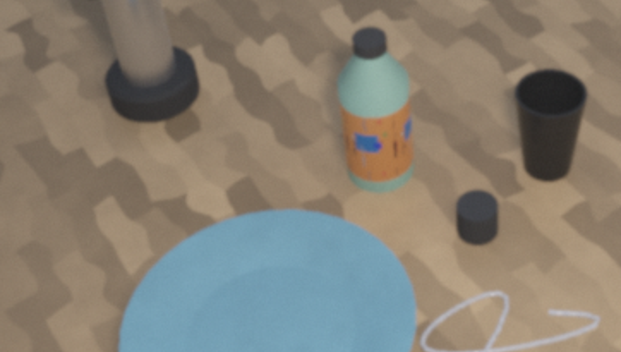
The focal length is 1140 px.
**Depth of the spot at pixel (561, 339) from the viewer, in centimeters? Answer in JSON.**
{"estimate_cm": 93.3}

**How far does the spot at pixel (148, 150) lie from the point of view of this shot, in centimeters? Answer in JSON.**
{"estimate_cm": 114.7}

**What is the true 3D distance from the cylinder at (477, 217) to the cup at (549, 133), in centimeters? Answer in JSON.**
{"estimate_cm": 10.0}

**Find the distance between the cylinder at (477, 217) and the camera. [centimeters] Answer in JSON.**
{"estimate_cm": 99.5}

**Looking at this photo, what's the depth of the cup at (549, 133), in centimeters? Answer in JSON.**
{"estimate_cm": 100.3}

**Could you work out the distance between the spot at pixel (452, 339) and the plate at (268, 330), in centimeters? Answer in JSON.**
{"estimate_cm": 15.4}

